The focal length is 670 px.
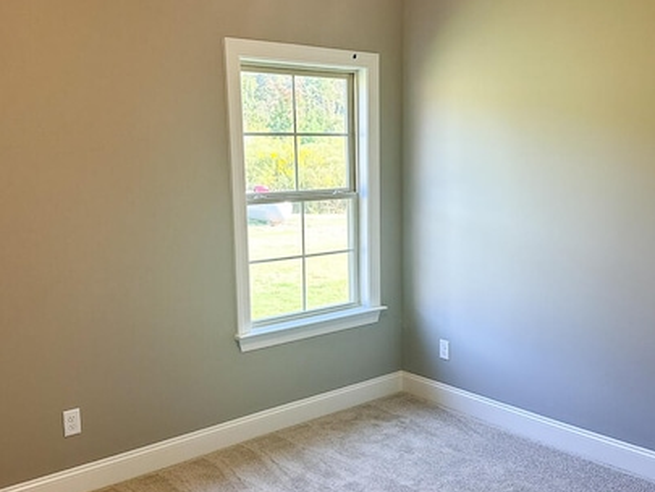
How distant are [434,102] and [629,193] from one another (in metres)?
1.26

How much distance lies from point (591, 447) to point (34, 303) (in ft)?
8.71

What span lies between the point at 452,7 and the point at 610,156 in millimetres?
1240

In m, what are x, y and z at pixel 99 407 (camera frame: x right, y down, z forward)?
(-1.03, 0.73, 3.03)

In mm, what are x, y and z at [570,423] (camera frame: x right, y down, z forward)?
(1224, 893, 3311)

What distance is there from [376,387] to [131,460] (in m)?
1.53

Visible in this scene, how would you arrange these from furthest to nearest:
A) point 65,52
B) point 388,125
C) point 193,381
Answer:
1. point 388,125
2. point 193,381
3. point 65,52

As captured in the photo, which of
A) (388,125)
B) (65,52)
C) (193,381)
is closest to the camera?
(65,52)

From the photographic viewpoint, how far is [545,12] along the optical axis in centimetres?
321

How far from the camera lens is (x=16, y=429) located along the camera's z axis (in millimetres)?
2824

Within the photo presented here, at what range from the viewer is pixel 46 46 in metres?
2.76

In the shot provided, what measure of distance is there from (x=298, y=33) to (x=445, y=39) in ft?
2.75

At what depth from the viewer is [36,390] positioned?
2.86 metres

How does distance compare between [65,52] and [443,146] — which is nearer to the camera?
[65,52]

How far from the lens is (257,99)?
135 inches

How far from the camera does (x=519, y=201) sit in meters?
3.41

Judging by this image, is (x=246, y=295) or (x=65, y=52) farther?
(x=246, y=295)

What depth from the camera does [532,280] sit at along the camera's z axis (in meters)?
3.40

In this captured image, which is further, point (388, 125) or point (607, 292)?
point (388, 125)

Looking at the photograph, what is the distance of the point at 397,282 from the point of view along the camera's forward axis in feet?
13.5

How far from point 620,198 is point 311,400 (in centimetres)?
194

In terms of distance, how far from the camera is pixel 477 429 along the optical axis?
359 centimetres

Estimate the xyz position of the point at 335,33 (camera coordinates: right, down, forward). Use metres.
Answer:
(0.05, -1.15, 3.62)
